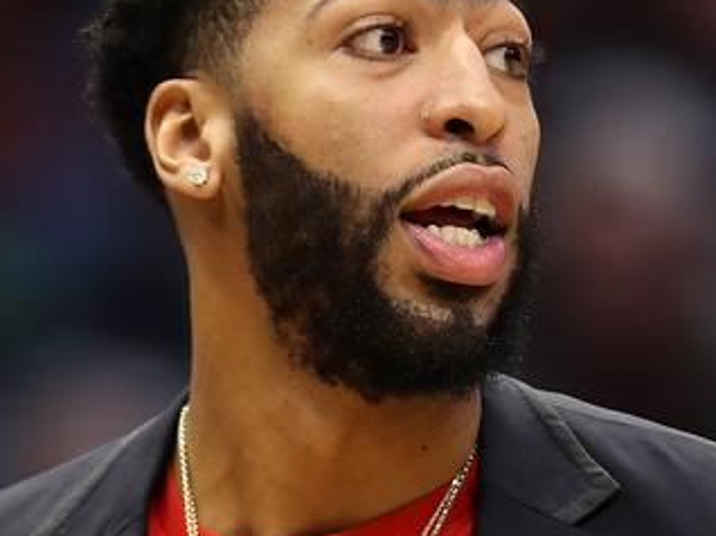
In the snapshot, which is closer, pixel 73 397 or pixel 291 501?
pixel 291 501

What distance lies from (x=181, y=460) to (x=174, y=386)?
6.61 meters

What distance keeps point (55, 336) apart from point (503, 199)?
304 inches

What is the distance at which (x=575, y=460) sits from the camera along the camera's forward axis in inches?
255

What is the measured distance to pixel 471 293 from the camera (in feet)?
20.7

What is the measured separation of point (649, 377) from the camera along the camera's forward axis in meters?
12.1

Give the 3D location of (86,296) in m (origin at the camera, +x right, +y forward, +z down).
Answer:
(-0.69, 14.14, 0.07)

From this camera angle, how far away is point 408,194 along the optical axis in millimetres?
6235

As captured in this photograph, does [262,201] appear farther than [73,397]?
No

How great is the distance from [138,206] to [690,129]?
145 centimetres

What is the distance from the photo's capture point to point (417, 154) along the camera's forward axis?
6.25 m

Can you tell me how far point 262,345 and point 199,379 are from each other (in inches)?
8.4

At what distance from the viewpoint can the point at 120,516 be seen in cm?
666

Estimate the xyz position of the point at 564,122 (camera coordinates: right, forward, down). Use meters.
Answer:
(0.54, 14.47, -0.38)

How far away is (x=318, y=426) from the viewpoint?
652 cm

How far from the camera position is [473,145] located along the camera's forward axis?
630 cm

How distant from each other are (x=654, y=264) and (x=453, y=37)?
20.8ft

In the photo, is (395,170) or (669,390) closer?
(395,170)

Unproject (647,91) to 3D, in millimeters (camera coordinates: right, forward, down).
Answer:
(765, 14589, -468)

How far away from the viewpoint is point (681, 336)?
1221 cm

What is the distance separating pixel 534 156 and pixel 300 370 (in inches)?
14.8
